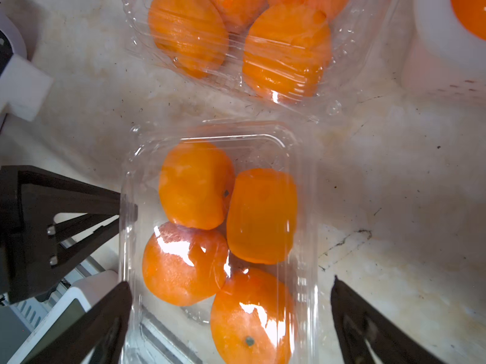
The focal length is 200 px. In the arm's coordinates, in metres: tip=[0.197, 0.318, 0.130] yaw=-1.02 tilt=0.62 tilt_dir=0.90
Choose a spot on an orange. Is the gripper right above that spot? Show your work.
Orange: pixel (186, 254)
Spot straight below the gripper: (248, 261)
Offset right in the image ≈ -0.050 m
Offset up in the image ≈ 0.001 m
Image right, in the arm's axes = (cos(yaw), sin(yaw)) = (cos(-1.02), sin(-1.02)) = (0.523, -0.852)
Image up, in the arm's axes = (-sin(yaw), cos(yaw)) = (0.852, 0.523)
Move = offset right × image right + offset up × image up = -0.050 × (0.523, -0.852) + 0.001 × (0.852, 0.523) = (-0.025, 0.043) m
New position = tip + move = (0.197, 0.318) + (-0.025, 0.043) = (0.172, 0.361) m
Length of the move = √((-0.025)² + 0.043²) = 0.050 m
Lined up (within 0.02 m)? 0.050 ≥ 0.02, so no
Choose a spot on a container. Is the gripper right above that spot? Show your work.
Container: pixel (289, 58)
Spot straight below the gripper: (248, 261)
Offset right in the image ≈ 0.034 m
Offset up in the image ≈ 0.148 m
Image right, in the arm's axes = (cos(yaw), sin(yaw)) = (cos(-1.02), sin(-1.02)) = (0.523, -0.852)
Image up, in the arm's axes = (-sin(yaw), cos(yaw)) = (0.852, 0.523)
Move = offset right × image right + offset up × image up = 0.034 × (0.523, -0.852) + 0.148 × (0.852, 0.523) = (0.144, 0.048) m
New position = tip + move = (0.197, 0.318) + (0.144, 0.048) = (0.341, 0.366) m
Length of the move = √(0.144² + 0.048²) = 0.152 m
Lined up (within 0.02 m)? 0.152 ≥ 0.02, so no
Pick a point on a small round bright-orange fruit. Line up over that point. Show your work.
Small round bright-orange fruit: pixel (196, 177)
Spot straight below the gripper: (248, 261)
Offset right in the image ≈ -0.039 m
Offset up in the image ≈ 0.059 m
Image right, in the arm's axes = (cos(yaw), sin(yaw)) = (cos(-1.02), sin(-1.02)) = (0.523, -0.852)
Image up, in the arm's axes = (-sin(yaw), cos(yaw)) = (0.852, 0.523)
Move = offset right × image right + offset up × image up = -0.039 × (0.523, -0.852) + 0.059 × (0.852, 0.523) = (0.030, 0.064) m
New position = tip + move = (0.197, 0.318) + (0.030, 0.064) = (0.227, 0.382) m
Length of the move = √(0.030² + 0.064²) = 0.071 m
Lined up before the move (within 0.02 m)? 0.071 ≥ 0.02, so no
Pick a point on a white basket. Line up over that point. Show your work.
White basket: pixel (457, 67)
Spot straight below the gripper: (248, 261)
Offset right in the image ≈ 0.107 m
Offset up in the image ≈ 0.099 m
Image right, in the arm's axes = (cos(yaw), sin(yaw)) = (cos(-1.02), sin(-1.02)) = (0.523, -0.852)
Image up, in the arm's axes = (-sin(yaw), cos(yaw)) = (0.852, 0.523)
Move = offset right × image right + offset up × image up = 0.107 × (0.523, -0.852) + 0.099 × (0.852, 0.523) = (0.140, -0.039) m
New position = tip + move = (0.197, 0.318) + (0.140, -0.039) = (0.337, 0.279) m
Length of the move = √(0.140² + (-0.039)²) = 0.145 m
Lined up before the move (within 0.02 m)? 0.145 ≥ 0.02, so no
